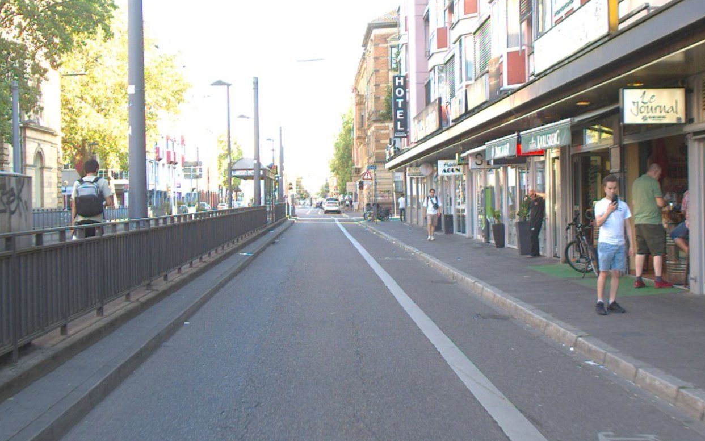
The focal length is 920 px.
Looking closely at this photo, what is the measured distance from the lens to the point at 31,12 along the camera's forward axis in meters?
44.6

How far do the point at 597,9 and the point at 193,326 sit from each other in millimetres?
7488

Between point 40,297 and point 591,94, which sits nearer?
point 40,297

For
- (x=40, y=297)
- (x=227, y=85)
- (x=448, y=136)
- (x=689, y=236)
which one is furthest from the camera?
(x=448, y=136)

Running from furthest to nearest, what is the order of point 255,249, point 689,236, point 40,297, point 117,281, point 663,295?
point 255,249 > point 689,236 > point 663,295 > point 117,281 > point 40,297

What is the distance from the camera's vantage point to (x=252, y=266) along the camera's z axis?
66.3ft

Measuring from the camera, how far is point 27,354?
7.11 m

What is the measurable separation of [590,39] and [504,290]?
3.92 meters

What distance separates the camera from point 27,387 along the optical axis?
6679 mm

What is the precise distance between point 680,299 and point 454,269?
7.70m

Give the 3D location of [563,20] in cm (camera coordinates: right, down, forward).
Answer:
(359, -324, 1559)

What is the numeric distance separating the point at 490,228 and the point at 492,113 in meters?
7.44

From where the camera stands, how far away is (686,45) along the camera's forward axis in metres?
12.9

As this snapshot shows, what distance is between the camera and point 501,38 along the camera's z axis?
24.6 meters

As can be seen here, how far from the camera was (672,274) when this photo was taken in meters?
14.6

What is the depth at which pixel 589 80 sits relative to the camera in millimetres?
14778

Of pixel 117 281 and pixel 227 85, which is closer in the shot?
pixel 117 281

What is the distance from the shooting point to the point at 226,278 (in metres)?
16.5

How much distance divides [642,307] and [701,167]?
2.59 meters

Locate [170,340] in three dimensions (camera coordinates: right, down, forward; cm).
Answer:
(-197, 123, 989)

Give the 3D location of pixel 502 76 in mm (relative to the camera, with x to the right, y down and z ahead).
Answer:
(3964, -3626, 24195)

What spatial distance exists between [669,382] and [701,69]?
6.27 m

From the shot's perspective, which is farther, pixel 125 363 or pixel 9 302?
pixel 125 363
